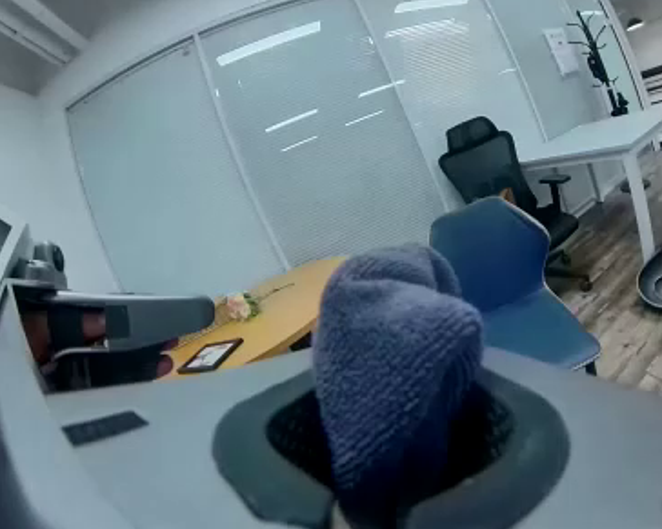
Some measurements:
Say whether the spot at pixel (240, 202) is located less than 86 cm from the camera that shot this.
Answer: No
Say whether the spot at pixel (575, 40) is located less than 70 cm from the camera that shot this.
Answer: No
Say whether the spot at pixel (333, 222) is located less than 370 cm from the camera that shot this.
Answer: Yes
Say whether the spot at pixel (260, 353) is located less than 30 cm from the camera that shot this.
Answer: No
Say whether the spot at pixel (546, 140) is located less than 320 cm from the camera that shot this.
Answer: Yes
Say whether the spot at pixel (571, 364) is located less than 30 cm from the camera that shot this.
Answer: No
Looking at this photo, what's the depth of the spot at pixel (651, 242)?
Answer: 78 cm
